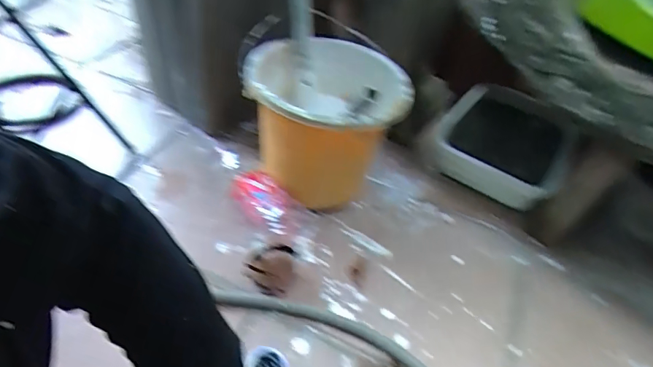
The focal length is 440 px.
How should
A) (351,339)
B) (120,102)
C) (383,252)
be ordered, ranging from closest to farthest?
1. (351,339)
2. (383,252)
3. (120,102)

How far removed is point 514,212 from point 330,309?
1.527 ft

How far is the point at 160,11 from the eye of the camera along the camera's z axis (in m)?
0.933

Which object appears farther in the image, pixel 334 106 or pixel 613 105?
pixel 334 106

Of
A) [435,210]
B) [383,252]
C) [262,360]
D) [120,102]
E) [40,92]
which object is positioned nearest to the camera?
[262,360]

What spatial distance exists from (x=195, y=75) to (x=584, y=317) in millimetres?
919

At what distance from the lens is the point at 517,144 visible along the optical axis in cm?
117.3

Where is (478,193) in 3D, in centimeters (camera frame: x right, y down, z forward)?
(33.5, 2.2, 97.3)

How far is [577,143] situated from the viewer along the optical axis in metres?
0.942

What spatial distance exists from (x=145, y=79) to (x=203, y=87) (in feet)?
1.052

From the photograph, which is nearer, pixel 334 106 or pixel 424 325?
pixel 424 325

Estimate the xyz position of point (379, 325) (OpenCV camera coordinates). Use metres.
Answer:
(0.088, 0.236, 0.730)

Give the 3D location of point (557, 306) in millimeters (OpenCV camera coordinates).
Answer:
(422, 225, 808)

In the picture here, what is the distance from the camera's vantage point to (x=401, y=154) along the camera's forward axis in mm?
1076

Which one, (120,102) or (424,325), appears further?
(120,102)

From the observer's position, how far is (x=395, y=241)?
87.2 centimetres

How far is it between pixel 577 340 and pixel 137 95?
3.789 ft

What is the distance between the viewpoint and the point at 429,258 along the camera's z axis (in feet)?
2.769

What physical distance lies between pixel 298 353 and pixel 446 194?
1.608ft

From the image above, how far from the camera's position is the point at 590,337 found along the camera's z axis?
762 mm

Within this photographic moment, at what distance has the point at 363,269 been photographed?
2.637 feet

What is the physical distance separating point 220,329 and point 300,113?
0.411m

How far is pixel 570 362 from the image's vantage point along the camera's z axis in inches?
28.73
